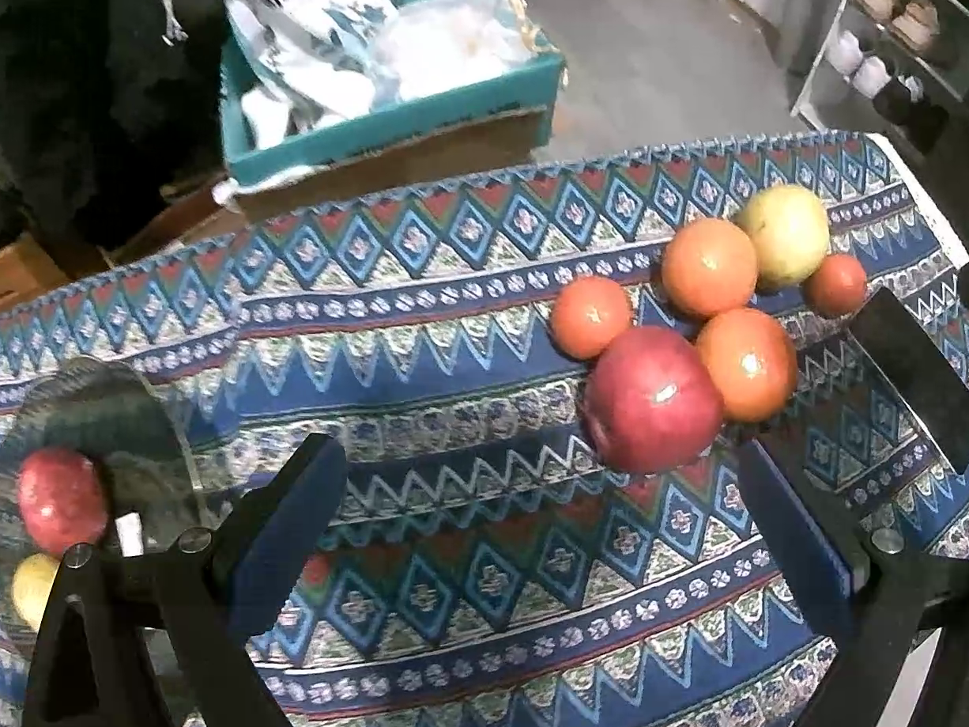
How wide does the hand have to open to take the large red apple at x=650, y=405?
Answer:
About 6.5 centimeters
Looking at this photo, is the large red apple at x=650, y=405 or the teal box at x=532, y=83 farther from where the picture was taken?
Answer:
The teal box
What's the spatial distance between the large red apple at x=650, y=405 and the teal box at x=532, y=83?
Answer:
About 37.6 centimeters
